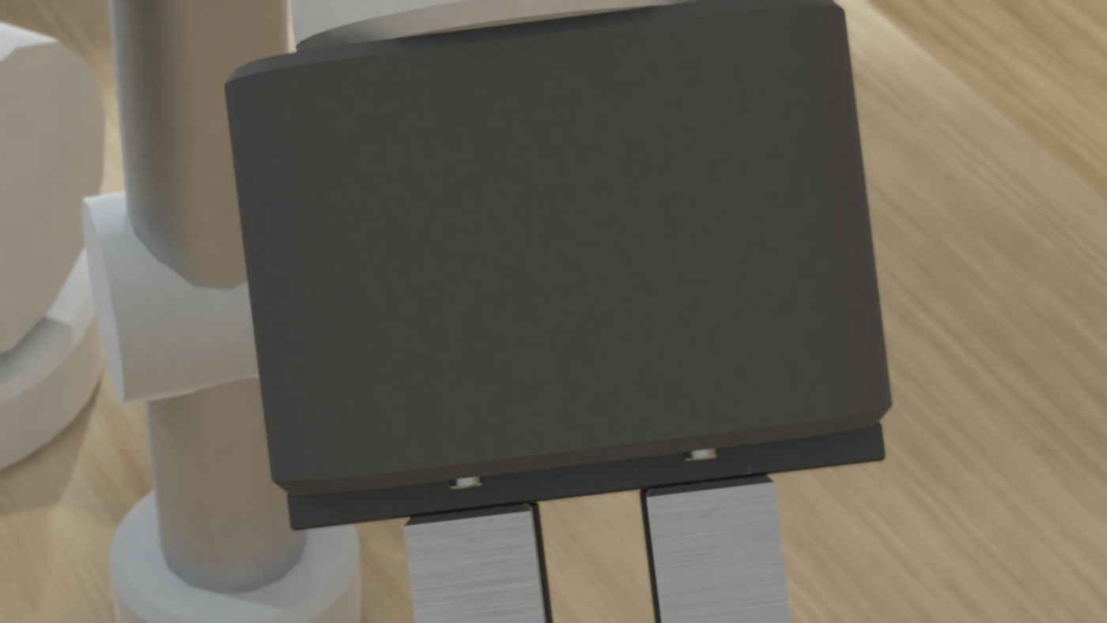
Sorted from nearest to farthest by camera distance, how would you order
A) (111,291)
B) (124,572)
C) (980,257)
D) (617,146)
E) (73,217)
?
1. (617,146)
2. (111,291)
3. (124,572)
4. (73,217)
5. (980,257)

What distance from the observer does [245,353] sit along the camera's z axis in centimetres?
67.7

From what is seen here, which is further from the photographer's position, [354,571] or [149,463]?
[149,463]

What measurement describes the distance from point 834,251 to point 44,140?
19.32 inches

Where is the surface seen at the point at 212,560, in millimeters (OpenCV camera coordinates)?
(-100, 73, 734)

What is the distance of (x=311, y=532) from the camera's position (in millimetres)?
763

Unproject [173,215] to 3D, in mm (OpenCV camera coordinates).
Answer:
(-99, -25, 649)

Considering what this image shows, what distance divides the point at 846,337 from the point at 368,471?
7.1 cm

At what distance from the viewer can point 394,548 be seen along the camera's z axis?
80.8 cm

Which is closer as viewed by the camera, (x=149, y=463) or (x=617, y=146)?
(x=617, y=146)

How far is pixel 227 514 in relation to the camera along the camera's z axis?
2.368 ft

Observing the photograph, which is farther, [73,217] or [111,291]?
[73,217]

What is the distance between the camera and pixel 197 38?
60.7 centimetres

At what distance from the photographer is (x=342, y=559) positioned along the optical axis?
2.477 feet

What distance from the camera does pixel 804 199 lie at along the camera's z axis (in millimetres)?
353

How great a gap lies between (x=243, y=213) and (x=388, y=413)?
0.038 m

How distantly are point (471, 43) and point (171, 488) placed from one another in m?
0.394

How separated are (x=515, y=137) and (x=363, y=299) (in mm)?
31

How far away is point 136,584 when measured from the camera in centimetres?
74.4

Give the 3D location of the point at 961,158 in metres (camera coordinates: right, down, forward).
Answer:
(0.161, -0.060, 0.983)

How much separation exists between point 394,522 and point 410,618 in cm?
4.4

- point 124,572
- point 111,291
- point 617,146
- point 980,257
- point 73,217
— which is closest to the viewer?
point 617,146

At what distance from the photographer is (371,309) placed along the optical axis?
1.155 feet
